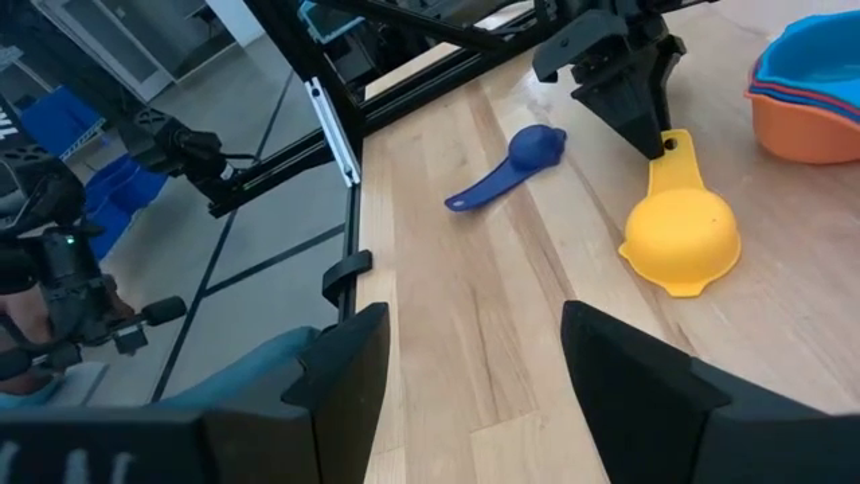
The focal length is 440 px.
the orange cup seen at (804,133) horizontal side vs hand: right
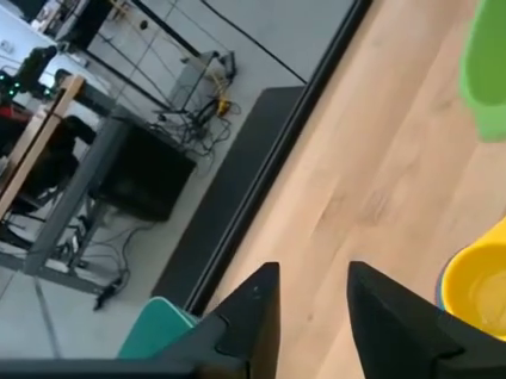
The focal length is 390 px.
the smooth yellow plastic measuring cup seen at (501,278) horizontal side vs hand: right
